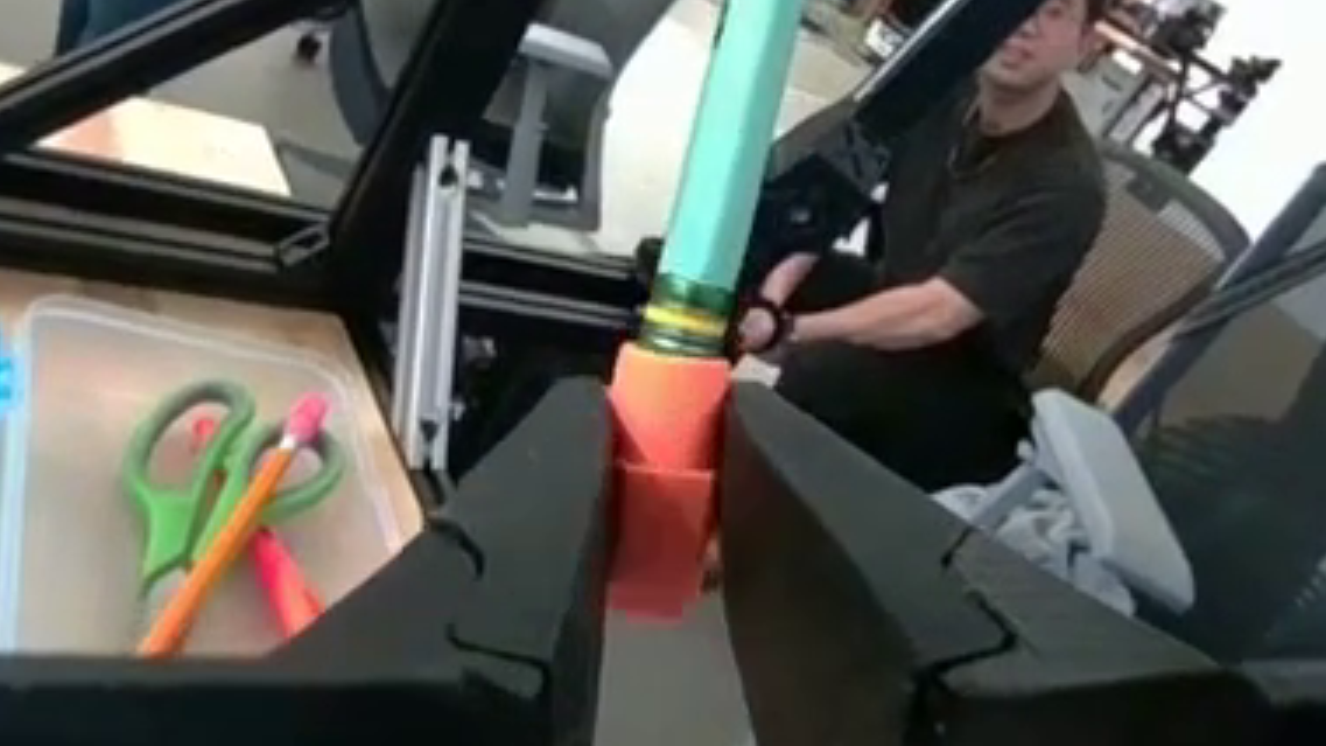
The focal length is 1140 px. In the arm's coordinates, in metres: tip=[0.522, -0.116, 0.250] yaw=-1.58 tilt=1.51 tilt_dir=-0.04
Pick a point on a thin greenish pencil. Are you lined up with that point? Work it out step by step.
Thin greenish pencil: at (764, 19)
Where the gripper would land if lowered straight down: (683, 440)
Offset right in the picture ≈ -0.010 m (measured in the arm's xy plane; from this camera angle, the point appears right of the landing spot)
Offset up in the picture ≈ 0.013 m
Picture right, in the arm's axes = (cos(yaw), sin(yaw)) = (cos(-1.58), sin(-1.58)) = (-0.009, -1.000)
Picture up, in the arm's axes = (-sin(yaw), cos(yaw)) = (1.000, -0.009)
Move = offset right · picture right + offset up · picture up = -0.010 · (-0.009, -1.000) + 0.013 · (1.000, -0.009) = (0.013, 0.010) m
New position = tip + move = (0.522, -0.116) + (0.013, 0.010) = (0.535, -0.106) m
Distance to move = √(0.013² + 0.010²) = 0.016 m
Lined up (within 0.02 m)? 0.016 < 0.02, so yes
